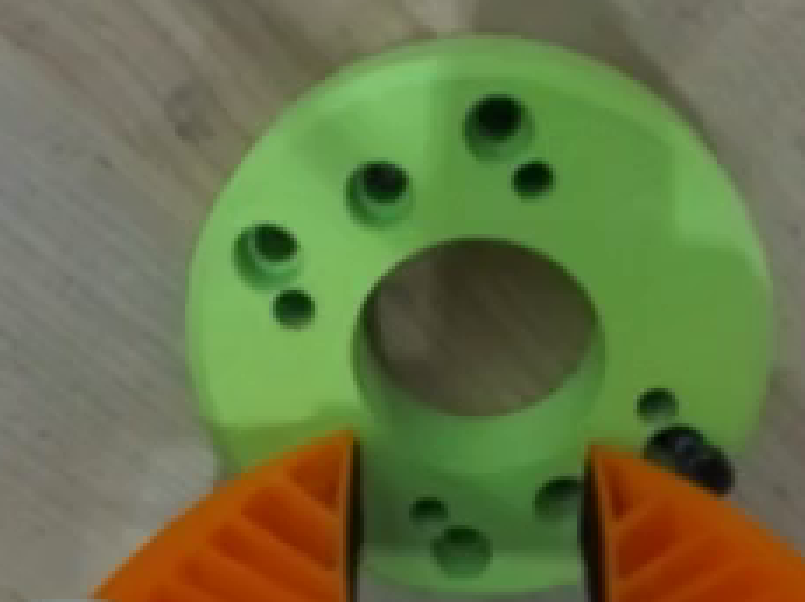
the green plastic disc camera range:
7in
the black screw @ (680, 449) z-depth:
7in
